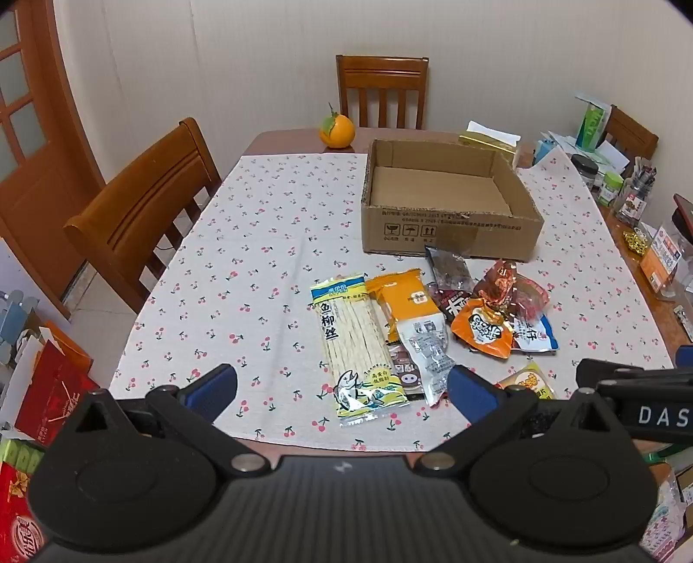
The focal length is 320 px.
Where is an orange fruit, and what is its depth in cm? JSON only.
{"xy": [338, 131], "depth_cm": 64.7}
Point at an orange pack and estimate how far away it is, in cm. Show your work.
Location: (403, 296)
Endpoints: (383, 310), (427, 292)
Size in pixels = √((427 - 383)² + (310 - 292)²) = 48 px
True size ≈ 5.5 cm
Depth = focal length × true size / size in pixels = 320 × 5.5 / 48 = 36.7 cm
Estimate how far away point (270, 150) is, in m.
0.70
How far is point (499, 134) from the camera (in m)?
0.62
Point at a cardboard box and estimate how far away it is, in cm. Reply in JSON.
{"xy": [451, 196], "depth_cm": 52.1}
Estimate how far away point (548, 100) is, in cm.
111.6
